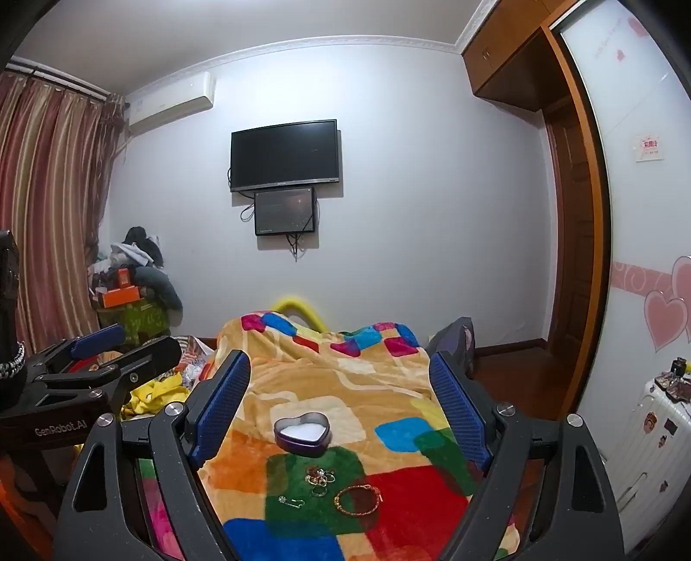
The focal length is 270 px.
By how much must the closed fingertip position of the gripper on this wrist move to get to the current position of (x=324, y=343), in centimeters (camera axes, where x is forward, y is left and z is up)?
(92.8, 4.8, -19.5)

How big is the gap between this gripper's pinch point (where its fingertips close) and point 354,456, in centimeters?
33.4

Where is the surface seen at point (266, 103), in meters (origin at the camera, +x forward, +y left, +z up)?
(1.534, 0.501, 1.297)

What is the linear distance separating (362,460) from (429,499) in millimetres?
129

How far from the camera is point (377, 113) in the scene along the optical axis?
5.015 feet

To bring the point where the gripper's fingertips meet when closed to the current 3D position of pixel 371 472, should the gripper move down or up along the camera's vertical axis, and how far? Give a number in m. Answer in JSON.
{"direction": "down", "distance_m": 0.243}

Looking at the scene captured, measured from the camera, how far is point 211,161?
1.623 meters

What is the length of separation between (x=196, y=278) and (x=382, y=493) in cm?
188.7

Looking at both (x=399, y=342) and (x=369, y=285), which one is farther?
(x=369, y=285)

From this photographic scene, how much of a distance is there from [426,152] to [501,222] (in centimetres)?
74.0

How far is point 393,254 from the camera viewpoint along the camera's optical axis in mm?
1704

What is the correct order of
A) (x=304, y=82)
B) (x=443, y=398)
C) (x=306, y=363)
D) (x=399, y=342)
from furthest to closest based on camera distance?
(x=304, y=82)
(x=399, y=342)
(x=306, y=363)
(x=443, y=398)

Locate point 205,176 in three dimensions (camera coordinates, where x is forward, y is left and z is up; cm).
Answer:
(164.4, 94.1, 78.5)

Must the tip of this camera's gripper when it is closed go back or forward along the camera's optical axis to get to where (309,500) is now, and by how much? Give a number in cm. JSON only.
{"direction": "forward", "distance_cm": 14.7}

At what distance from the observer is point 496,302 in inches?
68.52

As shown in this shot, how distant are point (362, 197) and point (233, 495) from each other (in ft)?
5.429

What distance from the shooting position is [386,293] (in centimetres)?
175.3

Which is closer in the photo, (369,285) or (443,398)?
(443,398)

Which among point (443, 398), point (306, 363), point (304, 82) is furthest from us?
point (304, 82)

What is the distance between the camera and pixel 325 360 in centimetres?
84.4

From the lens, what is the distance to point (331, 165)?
1.548 meters

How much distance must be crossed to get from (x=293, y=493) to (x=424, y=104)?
82.57 inches

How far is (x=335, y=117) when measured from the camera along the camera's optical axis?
5.072ft

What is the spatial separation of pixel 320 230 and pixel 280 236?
10.54 inches

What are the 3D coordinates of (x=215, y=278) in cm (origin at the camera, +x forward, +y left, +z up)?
(177.5, 86.3, 4.8)

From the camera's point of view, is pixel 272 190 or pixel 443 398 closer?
pixel 443 398

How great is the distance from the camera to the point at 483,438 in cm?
7.4
